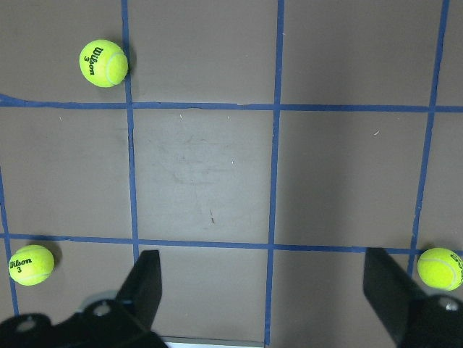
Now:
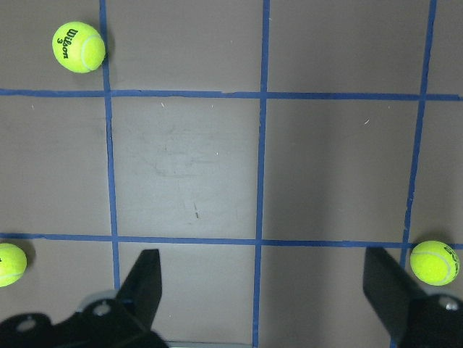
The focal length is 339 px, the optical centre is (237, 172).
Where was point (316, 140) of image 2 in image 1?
[327, 150]
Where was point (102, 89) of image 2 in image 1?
[124, 101]
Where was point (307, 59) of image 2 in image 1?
[319, 73]
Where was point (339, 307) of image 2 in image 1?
[348, 310]
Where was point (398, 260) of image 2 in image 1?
[404, 265]
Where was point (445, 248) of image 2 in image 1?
[451, 255]
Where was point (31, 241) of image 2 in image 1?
[58, 242]
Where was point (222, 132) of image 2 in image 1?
[237, 142]
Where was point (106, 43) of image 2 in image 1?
[129, 59]
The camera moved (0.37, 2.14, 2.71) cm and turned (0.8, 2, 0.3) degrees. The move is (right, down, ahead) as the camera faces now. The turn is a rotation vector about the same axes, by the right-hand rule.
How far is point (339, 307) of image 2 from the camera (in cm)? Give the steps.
Same point in image 1: (348, 310)
Lens distortion: small
Without the rotation = (348, 310) rotated by (-0.8, -2, -0.3) degrees = (336, 313)
Parallax in y = 313 - 307 = 6 px, too small to triangulate
Depth ≈ 58.0 cm
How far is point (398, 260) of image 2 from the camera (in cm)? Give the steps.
Same point in image 1: (404, 265)
Lens distortion: small
Without the rotation = (404, 265) rotated by (-0.8, -2, -0.3) degrees = (391, 268)
Parallax in y = 268 - 260 = 8 px, too small to triangulate
Depth ≈ 56.1 cm
